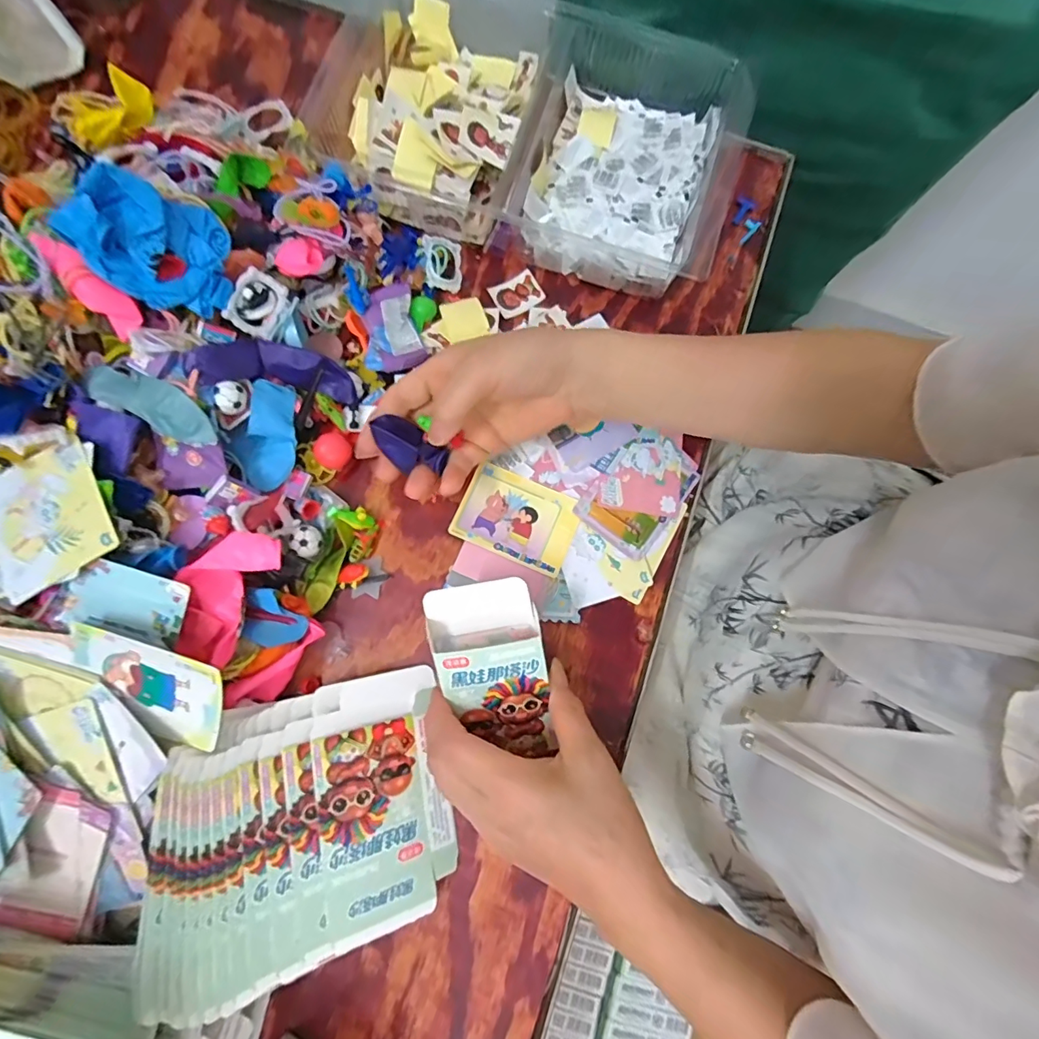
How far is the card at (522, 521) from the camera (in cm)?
36.8
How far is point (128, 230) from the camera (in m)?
0.284
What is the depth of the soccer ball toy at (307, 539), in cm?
34.9
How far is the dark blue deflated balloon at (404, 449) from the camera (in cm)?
32.5
